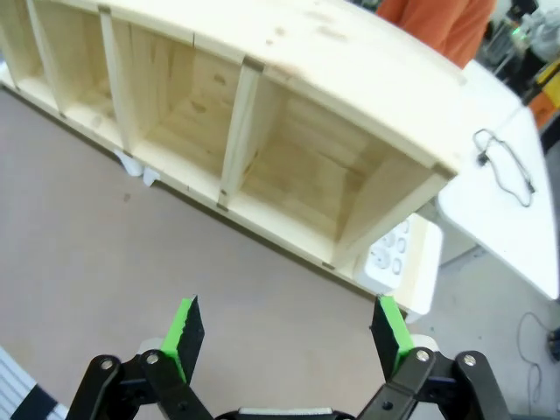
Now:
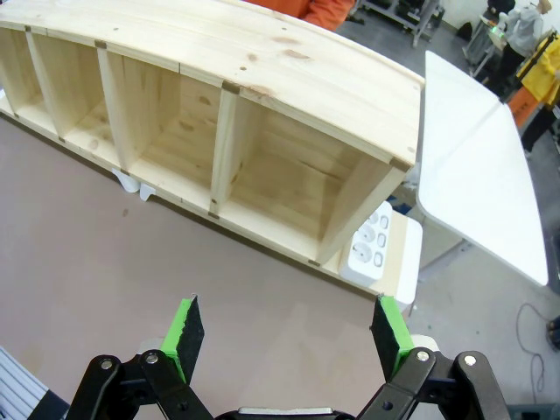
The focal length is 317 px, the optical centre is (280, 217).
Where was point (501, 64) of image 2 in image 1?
[522, 66]
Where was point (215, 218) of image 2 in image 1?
[224, 210]
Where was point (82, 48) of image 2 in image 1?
[87, 15]
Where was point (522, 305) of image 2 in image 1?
[525, 314]
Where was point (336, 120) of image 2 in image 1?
[377, 112]
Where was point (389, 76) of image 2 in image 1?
[431, 68]
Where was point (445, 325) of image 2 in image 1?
[448, 328]
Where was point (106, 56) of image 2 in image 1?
[110, 23]
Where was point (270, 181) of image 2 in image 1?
[287, 172]
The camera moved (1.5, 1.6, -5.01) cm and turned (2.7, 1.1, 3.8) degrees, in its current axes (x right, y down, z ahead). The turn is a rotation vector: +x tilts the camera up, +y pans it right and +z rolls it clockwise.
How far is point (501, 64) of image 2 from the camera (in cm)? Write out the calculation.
In image 1: (522, 66)
Lens distortion: too large to triangulate
Depth ≈ 301.8 cm
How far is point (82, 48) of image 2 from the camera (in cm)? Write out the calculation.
In image 1: (87, 15)
Lens distortion: too large to triangulate
Depth ≈ 45.5 cm
